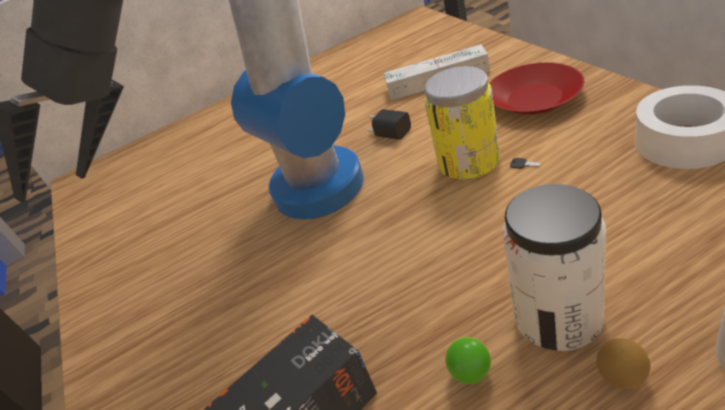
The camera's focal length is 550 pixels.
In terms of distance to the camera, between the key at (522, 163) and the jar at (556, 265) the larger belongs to the key.
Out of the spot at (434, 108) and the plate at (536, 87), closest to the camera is the spot at (434, 108).
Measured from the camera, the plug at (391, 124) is eighty-six centimetres away.
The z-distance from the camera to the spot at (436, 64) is ninety-seven centimetres.
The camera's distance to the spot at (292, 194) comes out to seventy-eight centimetres.
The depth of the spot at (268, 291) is sixty-nine centimetres.
